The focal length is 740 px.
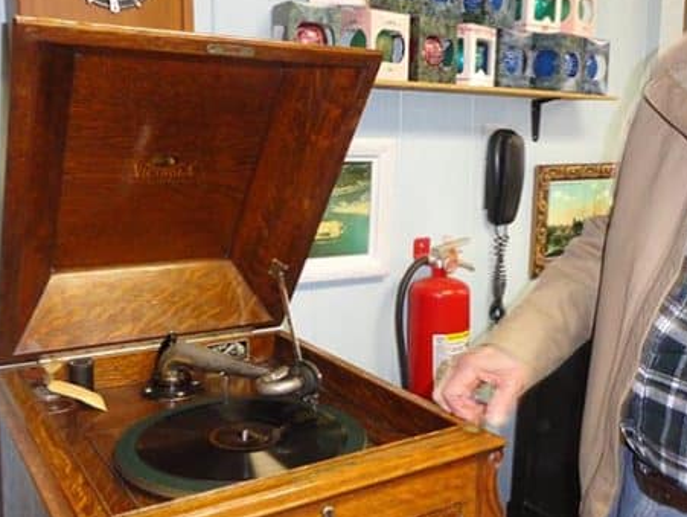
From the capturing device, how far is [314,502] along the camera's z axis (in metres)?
0.92

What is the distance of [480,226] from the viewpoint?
199 centimetres

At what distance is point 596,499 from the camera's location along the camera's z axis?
1.12 meters

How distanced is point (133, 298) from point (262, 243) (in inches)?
10.0

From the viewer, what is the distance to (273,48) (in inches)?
41.1

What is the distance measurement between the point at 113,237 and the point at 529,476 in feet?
4.32

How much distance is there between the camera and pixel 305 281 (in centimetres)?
173

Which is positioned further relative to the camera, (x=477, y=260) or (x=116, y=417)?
(x=477, y=260)

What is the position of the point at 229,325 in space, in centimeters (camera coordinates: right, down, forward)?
(-22, 13, 144)

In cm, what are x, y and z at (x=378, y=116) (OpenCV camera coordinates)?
(9, -34, 177)

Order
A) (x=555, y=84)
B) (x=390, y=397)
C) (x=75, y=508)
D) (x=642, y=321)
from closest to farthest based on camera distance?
(x=75, y=508), (x=642, y=321), (x=390, y=397), (x=555, y=84)

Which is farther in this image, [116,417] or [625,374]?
[116,417]

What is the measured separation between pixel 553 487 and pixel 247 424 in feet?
3.69

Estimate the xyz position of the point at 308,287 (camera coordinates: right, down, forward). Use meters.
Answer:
(-0.08, 0.07, 1.75)

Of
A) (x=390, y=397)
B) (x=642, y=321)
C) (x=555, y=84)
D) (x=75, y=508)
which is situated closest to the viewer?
(x=75, y=508)

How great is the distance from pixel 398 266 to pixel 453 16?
0.62 meters

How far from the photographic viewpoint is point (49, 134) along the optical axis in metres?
1.09

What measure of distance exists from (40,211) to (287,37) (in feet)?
2.06

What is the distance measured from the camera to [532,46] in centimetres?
189

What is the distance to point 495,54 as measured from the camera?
1.83m

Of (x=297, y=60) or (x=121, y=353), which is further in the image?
(x=121, y=353)

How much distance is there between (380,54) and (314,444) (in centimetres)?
61

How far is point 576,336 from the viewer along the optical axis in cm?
123
